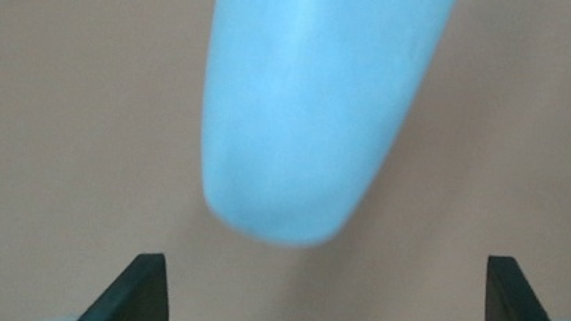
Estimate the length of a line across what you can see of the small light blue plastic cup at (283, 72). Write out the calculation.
Physical size ≈ 8.2 cm
Opposite edges: (209, 50), (406, 109)
Size in the image = √((406 − 209)² + (109 − 50)²) = 206 px
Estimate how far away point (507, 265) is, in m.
0.142
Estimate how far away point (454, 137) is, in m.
0.617
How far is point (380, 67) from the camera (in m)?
0.201
